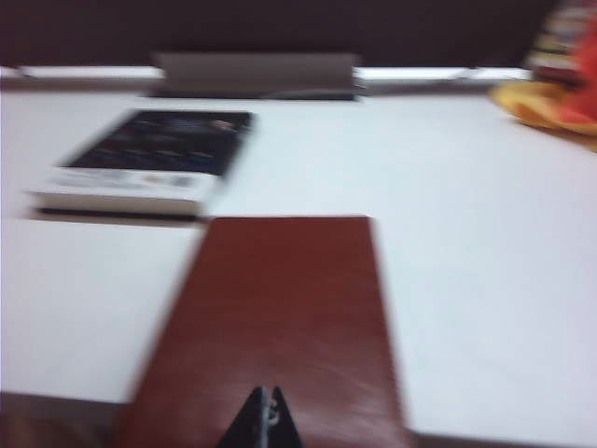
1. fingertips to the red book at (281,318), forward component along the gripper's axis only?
Approx. 5.3 in.
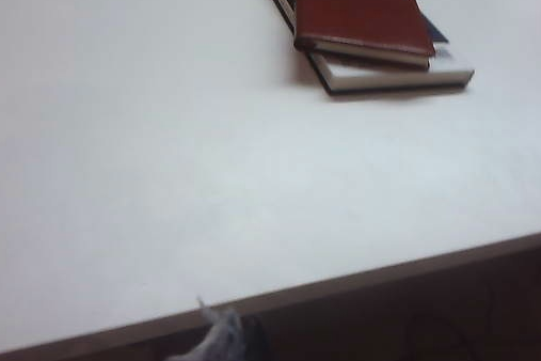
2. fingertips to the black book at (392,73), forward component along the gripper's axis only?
Approx. 16.2 in.
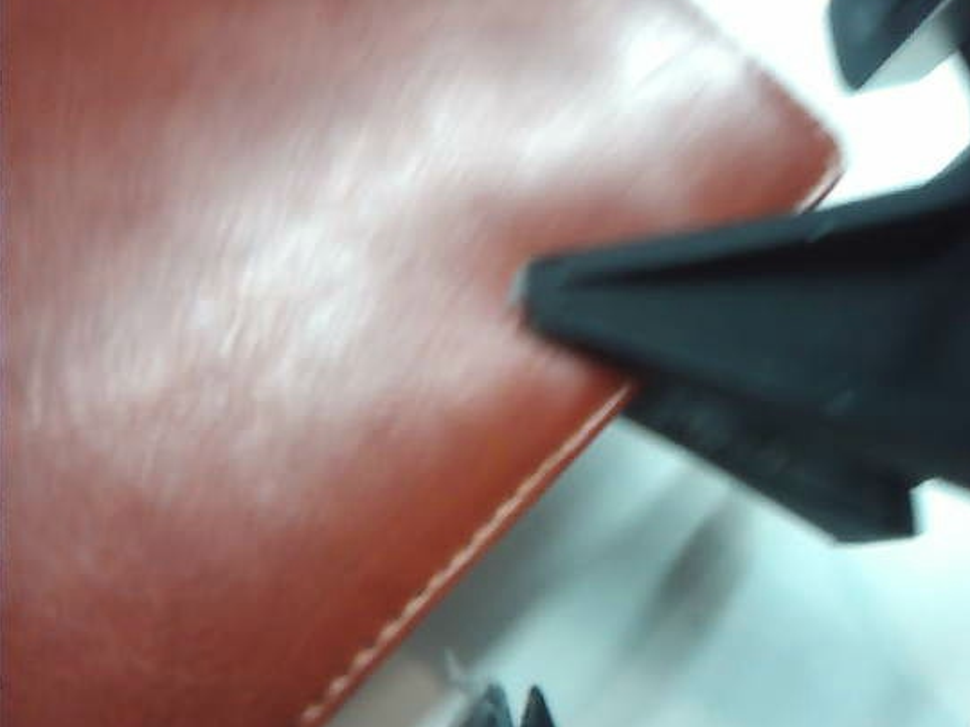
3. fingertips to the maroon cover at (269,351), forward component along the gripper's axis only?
Approx. 1.3 in.
